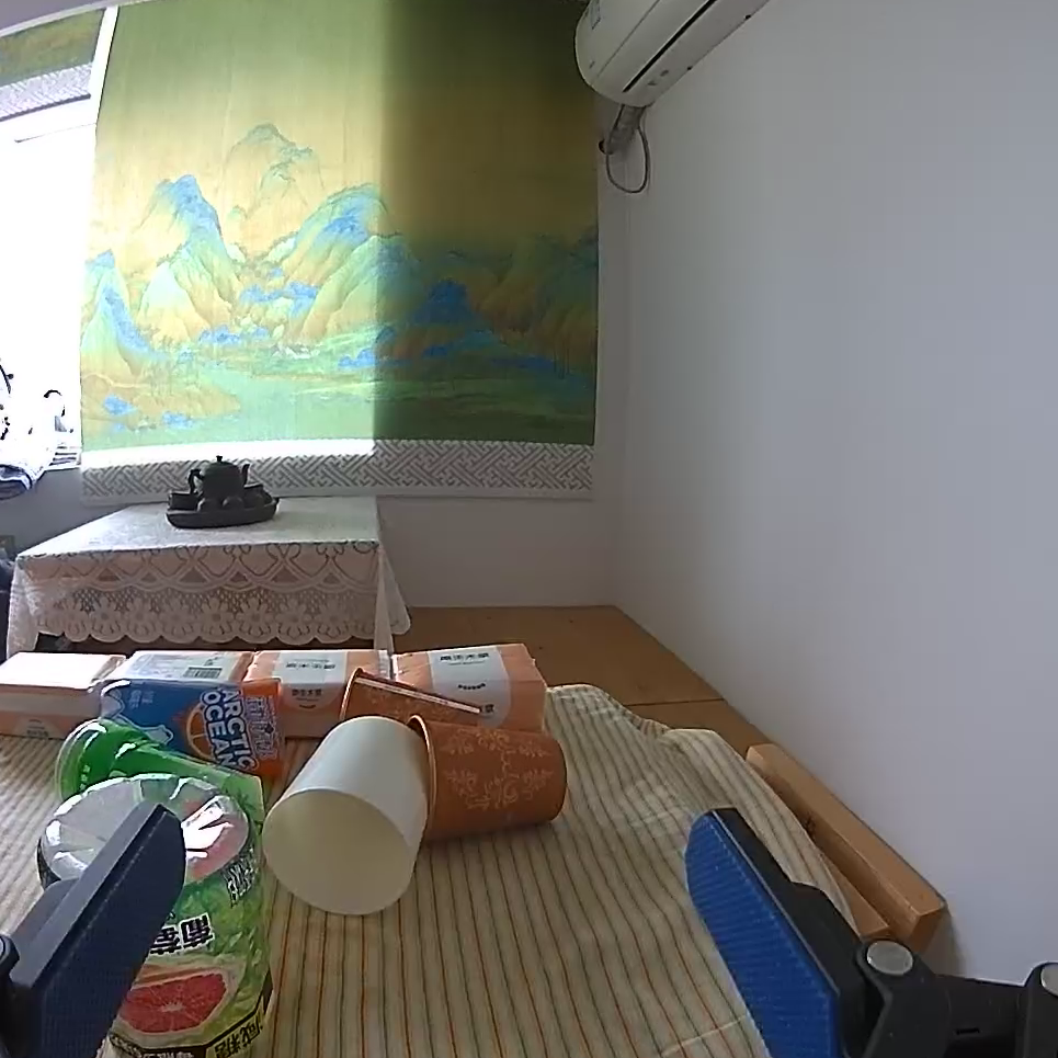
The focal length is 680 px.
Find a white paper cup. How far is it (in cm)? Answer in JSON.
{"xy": [341, 835], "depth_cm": 30.0}
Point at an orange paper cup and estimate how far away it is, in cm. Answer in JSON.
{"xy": [493, 782], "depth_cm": 35.8}
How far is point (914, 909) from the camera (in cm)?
30.7
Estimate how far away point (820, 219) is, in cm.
84.1
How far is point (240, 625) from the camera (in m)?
1.17
